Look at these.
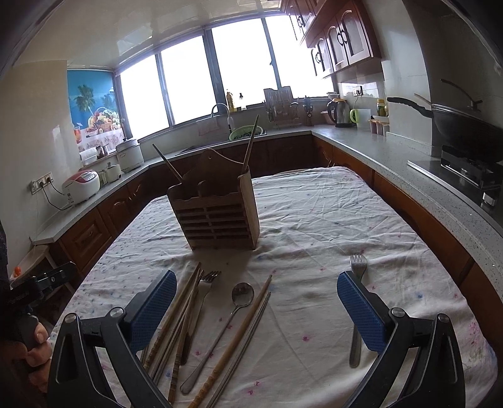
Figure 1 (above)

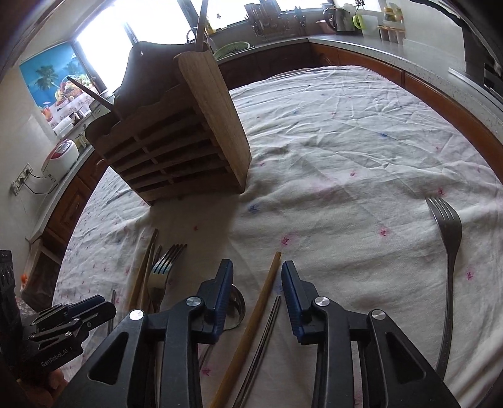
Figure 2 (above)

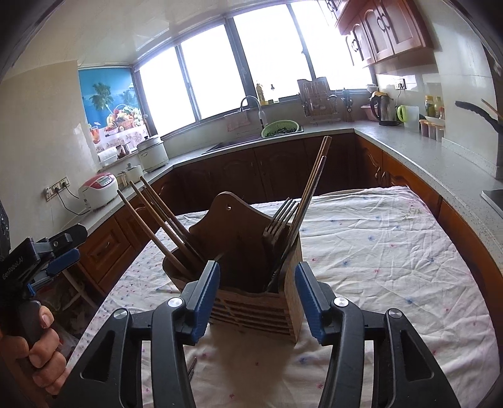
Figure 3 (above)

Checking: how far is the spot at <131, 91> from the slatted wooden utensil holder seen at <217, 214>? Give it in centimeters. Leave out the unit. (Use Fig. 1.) 267.7
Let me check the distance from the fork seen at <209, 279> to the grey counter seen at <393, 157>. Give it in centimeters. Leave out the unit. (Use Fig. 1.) 68.0
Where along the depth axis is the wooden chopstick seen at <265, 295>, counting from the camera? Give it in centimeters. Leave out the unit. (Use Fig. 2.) 12.2
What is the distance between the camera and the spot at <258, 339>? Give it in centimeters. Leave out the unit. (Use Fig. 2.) 10.7
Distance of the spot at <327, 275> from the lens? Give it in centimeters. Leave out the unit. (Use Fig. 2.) 11.8
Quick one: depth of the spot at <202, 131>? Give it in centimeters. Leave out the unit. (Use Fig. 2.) 13.7
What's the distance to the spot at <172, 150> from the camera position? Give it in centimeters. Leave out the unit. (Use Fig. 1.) 201.7
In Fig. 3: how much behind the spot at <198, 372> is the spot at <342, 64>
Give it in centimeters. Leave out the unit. 113.8
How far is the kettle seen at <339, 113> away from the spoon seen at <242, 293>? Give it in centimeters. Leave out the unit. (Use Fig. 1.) 154.4
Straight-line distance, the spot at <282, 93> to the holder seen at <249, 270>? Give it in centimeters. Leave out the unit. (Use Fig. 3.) 194.5
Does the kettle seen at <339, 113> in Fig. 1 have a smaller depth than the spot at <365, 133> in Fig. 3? nope
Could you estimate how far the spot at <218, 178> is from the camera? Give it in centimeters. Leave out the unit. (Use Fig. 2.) 18.0
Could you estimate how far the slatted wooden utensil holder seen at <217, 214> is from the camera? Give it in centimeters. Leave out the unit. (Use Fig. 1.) 33.2
